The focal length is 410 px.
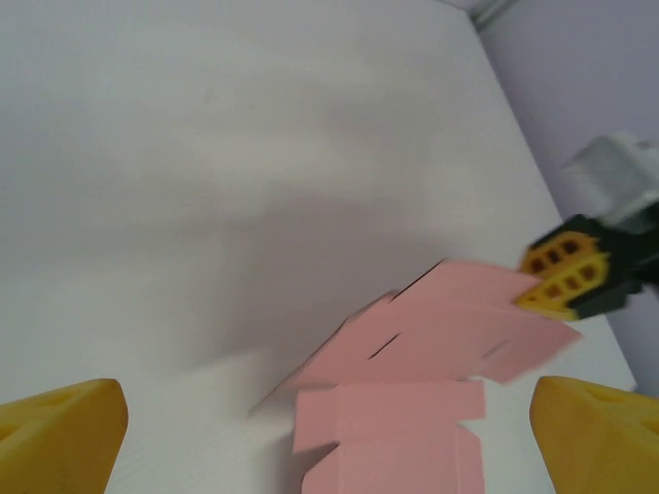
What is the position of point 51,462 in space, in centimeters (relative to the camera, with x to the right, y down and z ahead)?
(-4.8, 3.8, 7.0)

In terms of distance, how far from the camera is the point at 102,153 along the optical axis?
0.919ft

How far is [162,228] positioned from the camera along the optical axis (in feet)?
0.939

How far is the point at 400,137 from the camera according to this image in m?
0.490

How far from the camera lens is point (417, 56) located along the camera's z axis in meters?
0.585

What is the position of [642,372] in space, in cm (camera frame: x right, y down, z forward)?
(50.0, 19.7, 63.2)

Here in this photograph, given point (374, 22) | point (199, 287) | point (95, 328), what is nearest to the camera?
point (95, 328)

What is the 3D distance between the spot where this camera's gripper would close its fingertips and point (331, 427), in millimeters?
185

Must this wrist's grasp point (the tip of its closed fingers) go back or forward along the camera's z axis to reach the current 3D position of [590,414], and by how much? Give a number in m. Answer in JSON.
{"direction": "back", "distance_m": 0.019}

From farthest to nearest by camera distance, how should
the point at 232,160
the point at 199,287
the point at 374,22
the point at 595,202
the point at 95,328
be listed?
the point at 374,22
the point at 232,160
the point at 199,287
the point at 95,328
the point at 595,202

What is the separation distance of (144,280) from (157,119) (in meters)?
0.130

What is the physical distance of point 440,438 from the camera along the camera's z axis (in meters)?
0.306

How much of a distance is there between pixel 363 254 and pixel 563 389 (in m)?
0.307

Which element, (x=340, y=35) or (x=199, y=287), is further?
(x=340, y=35)

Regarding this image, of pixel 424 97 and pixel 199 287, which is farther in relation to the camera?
pixel 424 97

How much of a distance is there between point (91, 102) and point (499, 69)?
2.335ft

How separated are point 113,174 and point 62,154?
32 mm

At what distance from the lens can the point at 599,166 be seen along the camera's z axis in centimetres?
18.2

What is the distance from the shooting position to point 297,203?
0.364 meters

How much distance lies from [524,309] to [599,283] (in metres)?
0.045

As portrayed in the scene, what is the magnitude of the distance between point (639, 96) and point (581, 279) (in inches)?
20.80

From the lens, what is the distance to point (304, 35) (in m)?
0.453

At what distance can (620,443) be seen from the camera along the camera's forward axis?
67 millimetres

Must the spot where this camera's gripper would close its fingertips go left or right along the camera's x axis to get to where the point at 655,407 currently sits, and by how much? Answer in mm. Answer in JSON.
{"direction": "right", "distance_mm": 59}

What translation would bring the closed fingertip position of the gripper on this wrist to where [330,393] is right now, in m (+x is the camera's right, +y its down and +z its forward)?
(0.001, 0.060, 0.166)

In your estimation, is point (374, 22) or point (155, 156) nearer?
point (155, 156)

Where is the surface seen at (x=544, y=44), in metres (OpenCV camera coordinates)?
(0.374, -0.345, 0.683)
